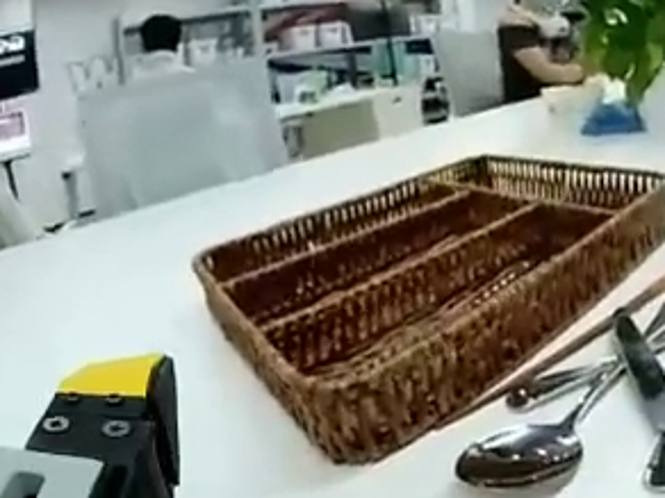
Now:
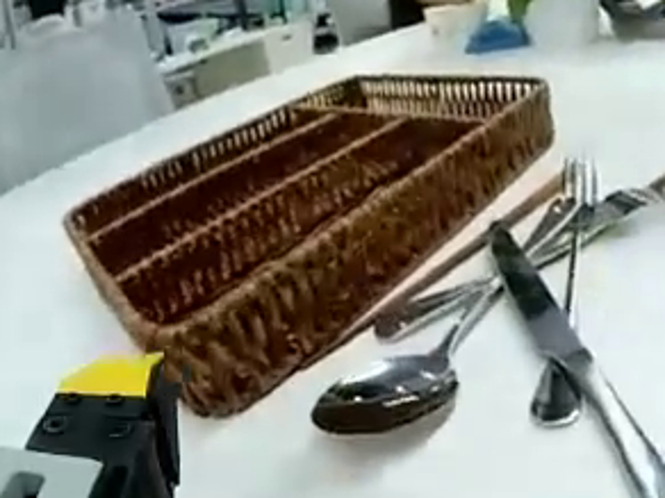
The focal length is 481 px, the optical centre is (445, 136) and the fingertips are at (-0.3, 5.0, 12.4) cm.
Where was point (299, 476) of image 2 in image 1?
out of view
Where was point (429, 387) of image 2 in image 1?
[558, 452]
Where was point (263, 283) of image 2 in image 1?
[418, 351]
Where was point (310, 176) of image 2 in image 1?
[450, 253]
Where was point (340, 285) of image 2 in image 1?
[480, 357]
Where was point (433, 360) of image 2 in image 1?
[561, 429]
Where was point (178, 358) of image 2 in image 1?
[330, 408]
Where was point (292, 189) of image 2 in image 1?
[432, 264]
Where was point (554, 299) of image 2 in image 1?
out of view
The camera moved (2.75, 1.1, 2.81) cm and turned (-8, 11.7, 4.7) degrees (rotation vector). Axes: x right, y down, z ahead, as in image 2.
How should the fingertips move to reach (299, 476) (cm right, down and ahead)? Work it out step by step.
Same point in image 1: out of view, so can't triangulate
Estimated depth ~ 13.5 cm
Right of the camera ~ -5.2 cm
Down from the camera ~ 12.2 cm
From the fingertips = (right, down, depth) - fingertips = (-5.2, 12.2, 13.5) - (-0.3, 5.0, 12.4) = (-4.9, 7.2, 1.1) cm
Between the fingers? no
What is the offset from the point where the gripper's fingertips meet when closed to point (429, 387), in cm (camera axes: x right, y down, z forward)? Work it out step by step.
Same point in image 1: (558, 452)
Lens distortion: too large to triangulate
Estimated depth ~ 15.8 cm
Right of the camera ~ -0.6 cm
Down from the camera ~ 9.1 cm
From the fingertips = (right, down, depth) - fingertips = (-0.6, 9.1, 15.8) - (-0.3, 5.0, 12.4) = (-0.3, 4.1, 3.4) cm
Between the fingers? no
